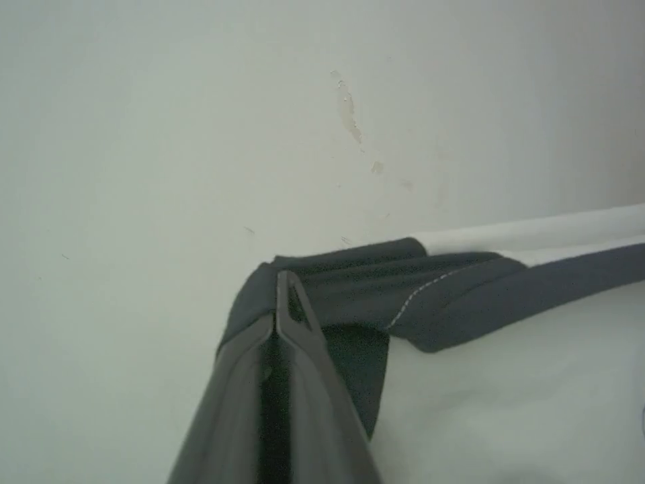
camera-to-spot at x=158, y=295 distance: 35.9 cm
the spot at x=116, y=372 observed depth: 34.9 cm
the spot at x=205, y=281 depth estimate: 38.1 cm
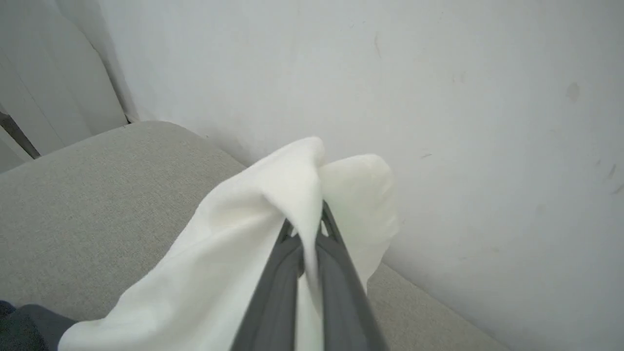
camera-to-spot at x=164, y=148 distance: 41.8 cm
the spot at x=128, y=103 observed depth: 87.7 cm
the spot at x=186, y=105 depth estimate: 63.3 cm
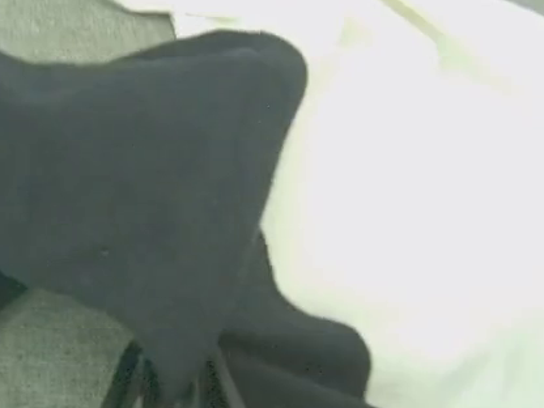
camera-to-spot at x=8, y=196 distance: 14.1 cm
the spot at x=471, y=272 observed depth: 22.7 cm
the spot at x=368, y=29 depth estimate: 28.5 cm
